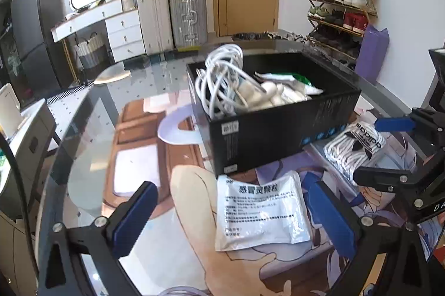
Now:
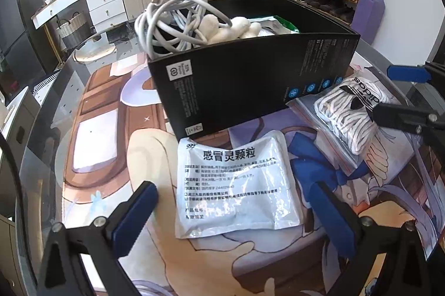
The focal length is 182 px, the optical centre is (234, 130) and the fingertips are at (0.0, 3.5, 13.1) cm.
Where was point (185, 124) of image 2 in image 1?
[224, 165]
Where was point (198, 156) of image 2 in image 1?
[235, 190]
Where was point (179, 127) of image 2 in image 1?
[219, 167]
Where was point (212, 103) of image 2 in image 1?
[248, 150]
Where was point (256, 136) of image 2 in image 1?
[277, 174]
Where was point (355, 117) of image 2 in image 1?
[356, 157]
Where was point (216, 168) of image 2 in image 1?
[248, 199]
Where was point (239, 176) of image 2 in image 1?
[265, 205]
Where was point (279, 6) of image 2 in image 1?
[296, 62]
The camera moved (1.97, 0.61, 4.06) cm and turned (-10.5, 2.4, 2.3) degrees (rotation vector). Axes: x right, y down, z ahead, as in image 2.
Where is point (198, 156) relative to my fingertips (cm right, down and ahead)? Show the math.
Match in image 1: (235, 190)
Lens distortion: small
Without the rotation = (235, 190) rotated by (10.5, -2.4, -2.3) degrees = (229, 155)
Shift in x = 229 - 198 = 31 px
Pixels from centre = 229 - 234 = -5 px
Depth = (focal length · move right - pixels from centre · move ahead) / shift = (182 · 1.97 - (-5) · 4.06) / 31 = (358.54 - (-20.3)) / 31 = 378.84 / 31 = 12.2 cm
Right of the camera = (x - centre x) · depth / focal length = (198 - 234) · 12.2 / 182 = -2.4 cm
Down from the camera = (y - centre y) · depth / focal length = (156 - 130) · 12.2 / 182 = 1.7 cm
From the fingertips = (right, down, depth) - fingertips = (-2.4, 1.7, 12.2) - (0.0, 3.5, 13.1) = (-2.4, -1.8, -0.9) cm
Between the fingers? maybe
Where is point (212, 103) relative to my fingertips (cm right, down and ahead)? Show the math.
Match in image 1: (248, 150)
Lens distortion: small
Without the rotation = (248, 150) rotated by (10.5, -2.4, -2.3) degrees = (240, 116)
Shift in x = 240 - 212 = 28 px
Pixels from centre = 240 - 234 = 6 px
Depth = (focal length · move right - pixels from centre · move ahead) / shift = (182 · 1.97 - 6 · 4.06) / 28 = (358.54 - 24.36) / 28 = 334.18 / 28 = 11.9 cm
Right of the camera = (x - centre x) · depth / focal length = (212 - 234) · 11.9 / 182 = -1.4 cm
Down from the camera = (y - centre y) · depth / focal length = (103 - 130) · 11.9 / 182 = -1.8 cm
From the fingertips = (right, down, depth) - fingertips = (-1.4, -1.8, 11.9) - (0.0, 3.5, 13.1) = (-1.4, -5.3, -1.2) cm
Between the fingers? no
